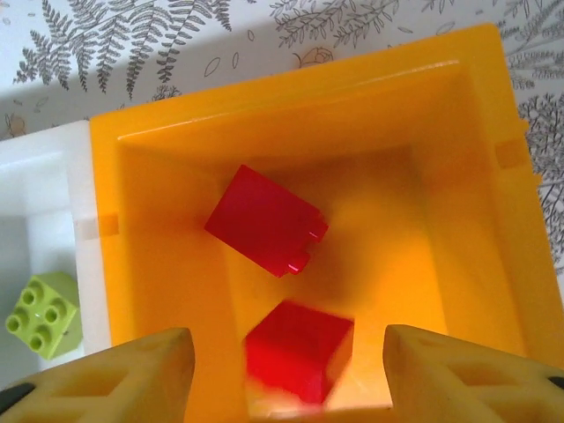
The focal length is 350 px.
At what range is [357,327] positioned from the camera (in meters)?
0.160

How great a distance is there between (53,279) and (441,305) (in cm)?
19.3

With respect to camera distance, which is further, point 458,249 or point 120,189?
point 458,249

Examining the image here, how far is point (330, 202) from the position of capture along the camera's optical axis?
0.165 metres

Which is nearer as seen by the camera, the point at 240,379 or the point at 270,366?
the point at 270,366

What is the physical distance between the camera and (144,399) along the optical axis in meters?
0.064

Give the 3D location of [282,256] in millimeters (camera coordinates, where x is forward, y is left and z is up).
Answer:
(137, 1, -18)

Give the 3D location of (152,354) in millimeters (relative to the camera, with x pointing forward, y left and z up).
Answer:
(74, 29, -31)

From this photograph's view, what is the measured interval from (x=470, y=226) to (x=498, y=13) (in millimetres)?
117

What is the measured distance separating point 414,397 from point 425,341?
1.2cm

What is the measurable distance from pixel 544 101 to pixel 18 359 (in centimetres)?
29.0

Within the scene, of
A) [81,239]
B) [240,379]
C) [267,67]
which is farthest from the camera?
[267,67]

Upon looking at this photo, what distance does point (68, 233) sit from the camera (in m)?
0.193

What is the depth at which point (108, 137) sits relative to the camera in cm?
10.4

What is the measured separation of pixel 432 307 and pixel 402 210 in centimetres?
4.6

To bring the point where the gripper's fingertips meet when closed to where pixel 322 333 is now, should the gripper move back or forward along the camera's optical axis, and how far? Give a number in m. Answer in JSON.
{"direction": "forward", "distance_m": 0.033}

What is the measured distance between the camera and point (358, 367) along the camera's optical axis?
6.27 inches

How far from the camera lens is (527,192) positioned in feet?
0.277

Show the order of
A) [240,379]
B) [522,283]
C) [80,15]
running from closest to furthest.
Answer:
[522,283] < [240,379] < [80,15]

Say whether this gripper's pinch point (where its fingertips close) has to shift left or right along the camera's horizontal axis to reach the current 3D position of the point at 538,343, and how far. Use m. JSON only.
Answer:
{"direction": "right", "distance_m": 0.060}

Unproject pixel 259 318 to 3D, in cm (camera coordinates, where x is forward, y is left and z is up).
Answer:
(16.8, 1.2, -5.2)

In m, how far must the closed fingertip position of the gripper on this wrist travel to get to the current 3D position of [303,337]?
0.033

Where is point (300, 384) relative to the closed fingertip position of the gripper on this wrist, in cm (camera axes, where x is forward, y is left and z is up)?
(2.3, -0.4, -2.3)

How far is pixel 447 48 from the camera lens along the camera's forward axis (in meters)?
0.089

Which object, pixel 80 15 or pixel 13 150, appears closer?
pixel 13 150

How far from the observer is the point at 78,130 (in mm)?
108

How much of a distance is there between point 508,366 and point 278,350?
0.071 metres
